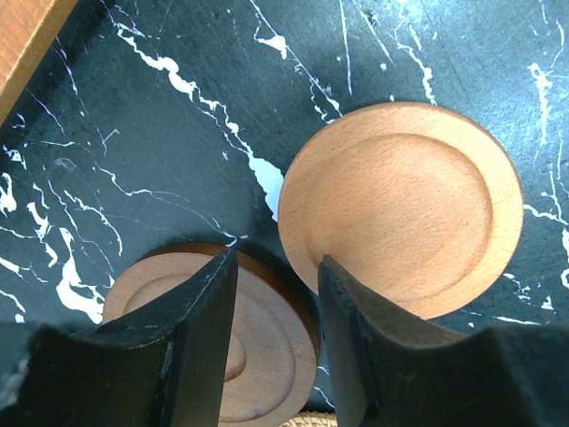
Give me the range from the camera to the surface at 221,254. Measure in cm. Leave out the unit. 13.5
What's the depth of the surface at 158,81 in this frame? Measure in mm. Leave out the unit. 144
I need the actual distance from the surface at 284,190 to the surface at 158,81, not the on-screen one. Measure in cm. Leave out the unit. 6.6
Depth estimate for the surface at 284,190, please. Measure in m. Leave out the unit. 0.143
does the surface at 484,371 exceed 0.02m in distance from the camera Yep
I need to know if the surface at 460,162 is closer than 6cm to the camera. Nope
